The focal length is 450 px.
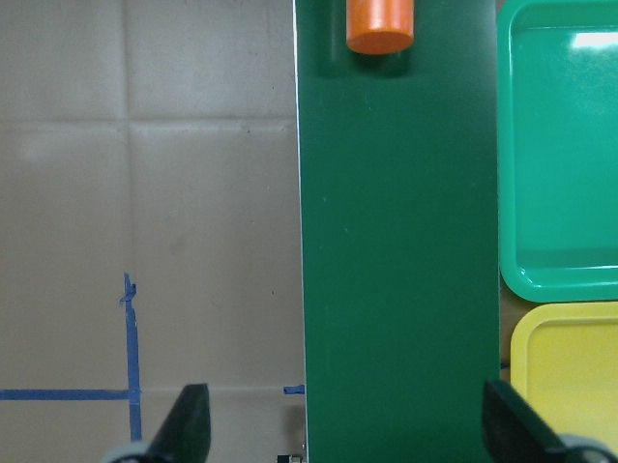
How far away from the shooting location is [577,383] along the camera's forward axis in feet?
1.341

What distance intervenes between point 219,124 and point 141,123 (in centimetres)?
6.9

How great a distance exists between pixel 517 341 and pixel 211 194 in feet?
0.973

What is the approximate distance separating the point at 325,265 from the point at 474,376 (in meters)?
0.142

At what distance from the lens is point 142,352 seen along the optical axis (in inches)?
16.16

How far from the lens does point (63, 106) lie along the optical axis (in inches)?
15.66

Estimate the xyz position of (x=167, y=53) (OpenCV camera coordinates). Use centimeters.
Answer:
(-12.5, -15.7, 39.4)

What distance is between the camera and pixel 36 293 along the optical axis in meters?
0.408

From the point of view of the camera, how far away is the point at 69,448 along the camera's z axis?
1.364 ft

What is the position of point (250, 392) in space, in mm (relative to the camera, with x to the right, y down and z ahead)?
(-53, 148, 412)

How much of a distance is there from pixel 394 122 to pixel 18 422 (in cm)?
42.8

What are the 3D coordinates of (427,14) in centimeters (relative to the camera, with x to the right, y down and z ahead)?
(8.6, -15.7, 32.2)

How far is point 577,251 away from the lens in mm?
401

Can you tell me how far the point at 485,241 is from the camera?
0.333 meters

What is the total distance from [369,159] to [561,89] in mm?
203

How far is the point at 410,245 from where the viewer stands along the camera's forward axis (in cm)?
33.3

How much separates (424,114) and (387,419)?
0.757 feet

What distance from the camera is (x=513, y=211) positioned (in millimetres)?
376
